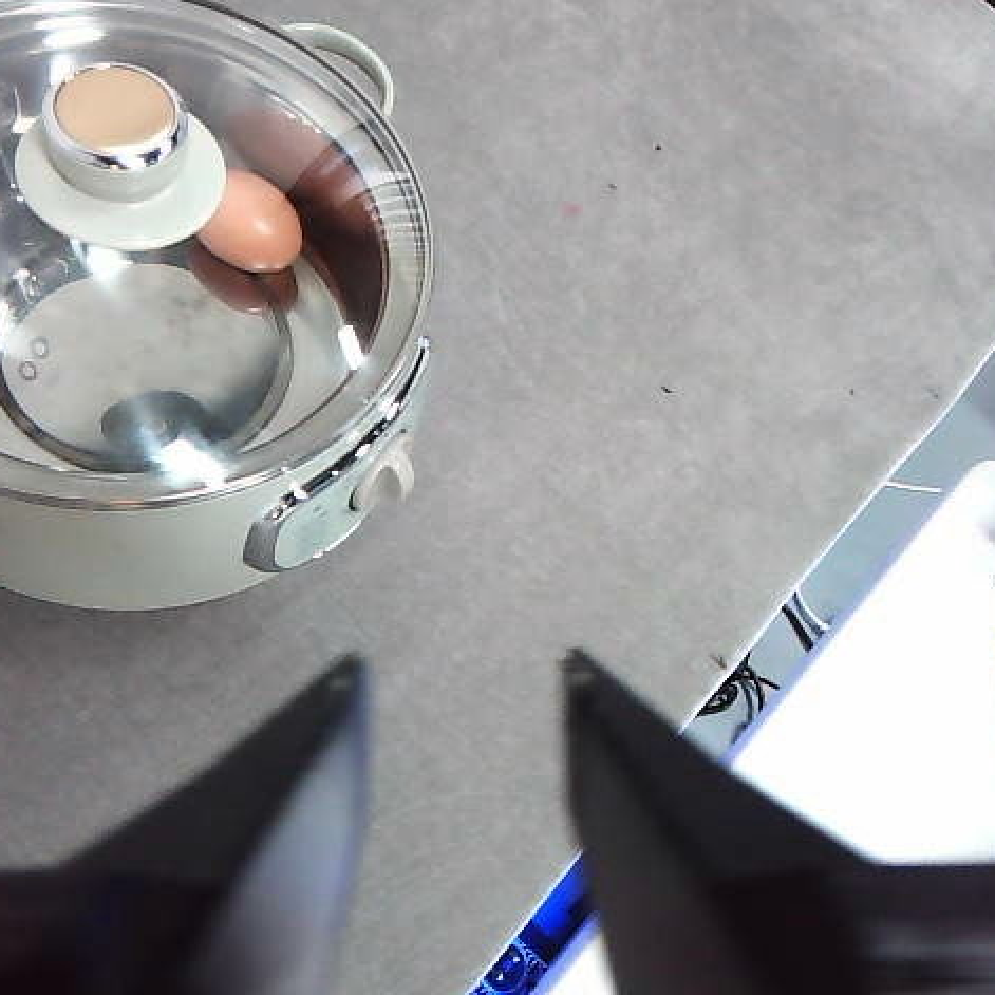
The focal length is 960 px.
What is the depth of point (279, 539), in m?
0.380
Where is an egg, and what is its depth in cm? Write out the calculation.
Position in the image: (254, 218)
Endpoints: (237, 269), (276, 187)
Size in pixels = √((276 - 237)² + (269 - 187)²) = 91 px
Actual size ≈ 4.4 cm
Depth = focal length · actual size / size in pixels = 960 · 4.4 / 91 = 46.4 cm
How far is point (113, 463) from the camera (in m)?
0.437
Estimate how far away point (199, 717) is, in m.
0.430
